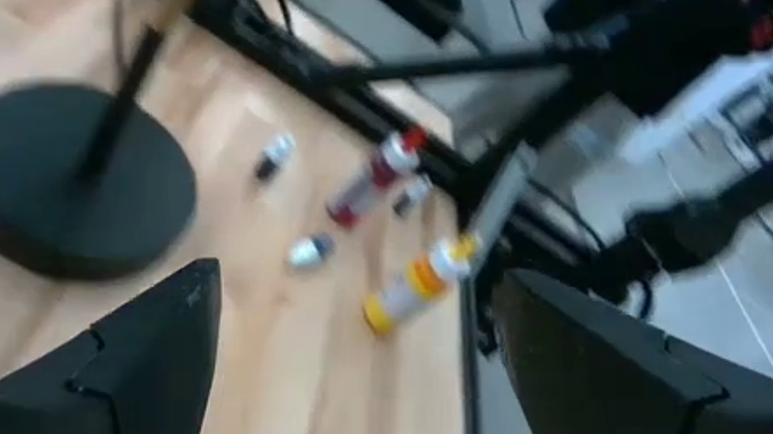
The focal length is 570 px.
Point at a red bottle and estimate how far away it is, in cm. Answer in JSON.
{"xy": [396, 161], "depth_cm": 47.8}
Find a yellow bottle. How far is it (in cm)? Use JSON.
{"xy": [438, 270], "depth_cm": 42.3}
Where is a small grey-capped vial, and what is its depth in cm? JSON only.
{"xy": [278, 149], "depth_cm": 48.9}
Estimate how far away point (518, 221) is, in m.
0.707
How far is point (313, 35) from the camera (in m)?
0.713
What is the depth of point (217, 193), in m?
0.462
